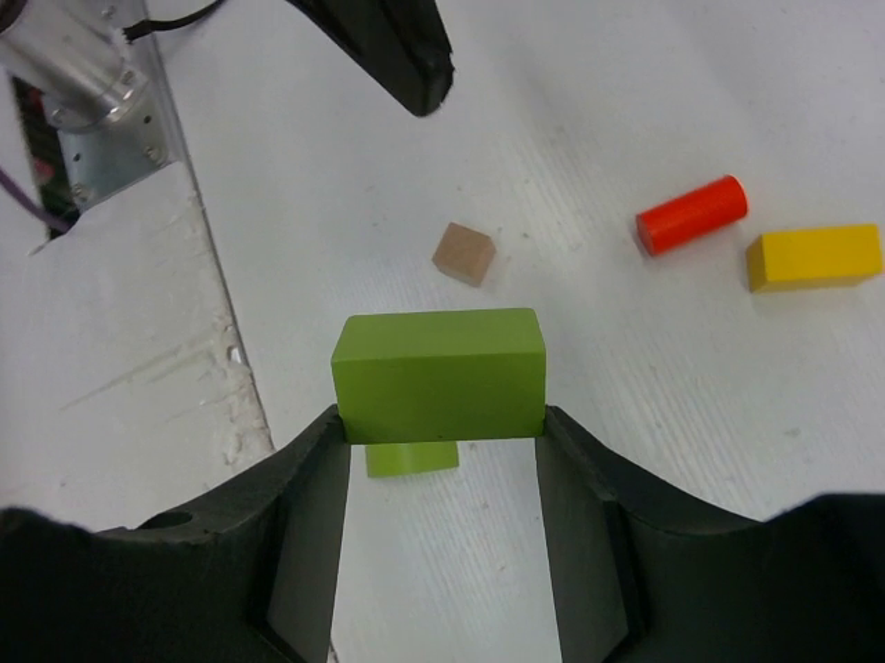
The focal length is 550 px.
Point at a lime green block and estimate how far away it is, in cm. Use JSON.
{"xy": [447, 376], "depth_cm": 13.6}
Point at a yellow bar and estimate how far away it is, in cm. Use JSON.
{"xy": [816, 256], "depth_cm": 25.8}
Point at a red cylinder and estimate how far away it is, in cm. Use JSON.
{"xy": [714, 206], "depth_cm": 27.4}
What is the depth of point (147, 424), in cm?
34.3
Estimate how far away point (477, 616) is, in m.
0.283
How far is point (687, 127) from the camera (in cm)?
30.3
